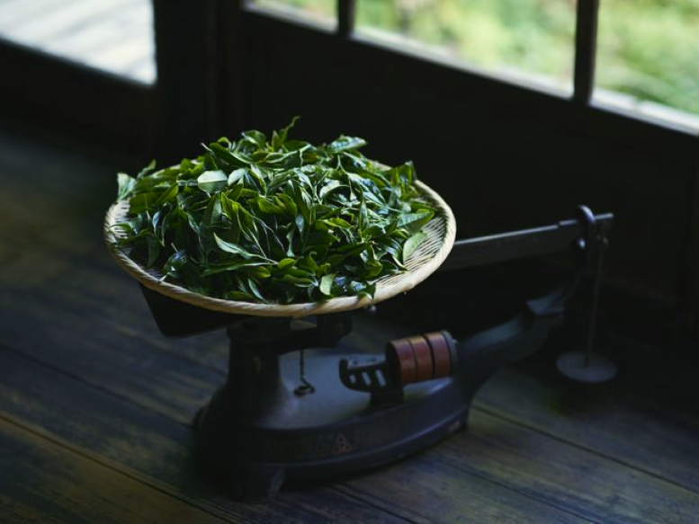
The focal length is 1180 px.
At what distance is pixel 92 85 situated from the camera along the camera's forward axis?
344 cm

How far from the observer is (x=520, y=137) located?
2.66 metres

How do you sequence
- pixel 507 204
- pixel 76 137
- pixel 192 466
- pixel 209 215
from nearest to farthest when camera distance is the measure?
pixel 209 215, pixel 192 466, pixel 507 204, pixel 76 137

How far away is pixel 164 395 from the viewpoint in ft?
8.22

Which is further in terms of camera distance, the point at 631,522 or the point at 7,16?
the point at 7,16

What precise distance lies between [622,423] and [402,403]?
49 cm

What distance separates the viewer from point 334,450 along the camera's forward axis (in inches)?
88.3

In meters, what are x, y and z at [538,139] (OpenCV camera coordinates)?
(0.42, -0.27, 2.63)

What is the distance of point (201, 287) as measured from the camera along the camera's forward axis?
1.90m

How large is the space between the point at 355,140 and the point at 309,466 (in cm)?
62

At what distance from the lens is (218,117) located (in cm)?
312

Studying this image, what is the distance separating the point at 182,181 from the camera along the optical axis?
209cm

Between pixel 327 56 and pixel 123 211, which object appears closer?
pixel 123 211

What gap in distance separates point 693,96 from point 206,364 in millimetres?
1424

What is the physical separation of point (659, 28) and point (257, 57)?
1.03 meters

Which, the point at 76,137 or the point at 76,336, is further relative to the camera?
the point at 76,137

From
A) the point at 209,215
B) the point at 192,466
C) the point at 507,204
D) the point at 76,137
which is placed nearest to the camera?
the point at 209,215

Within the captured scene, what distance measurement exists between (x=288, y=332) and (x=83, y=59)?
162cm

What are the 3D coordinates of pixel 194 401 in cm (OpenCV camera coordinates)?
(-33, 30, 249)

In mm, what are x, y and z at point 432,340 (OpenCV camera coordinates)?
(158, 149, 2240)

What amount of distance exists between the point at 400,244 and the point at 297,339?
0.30m

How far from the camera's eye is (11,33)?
3.58 m

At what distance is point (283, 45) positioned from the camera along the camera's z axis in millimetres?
2938
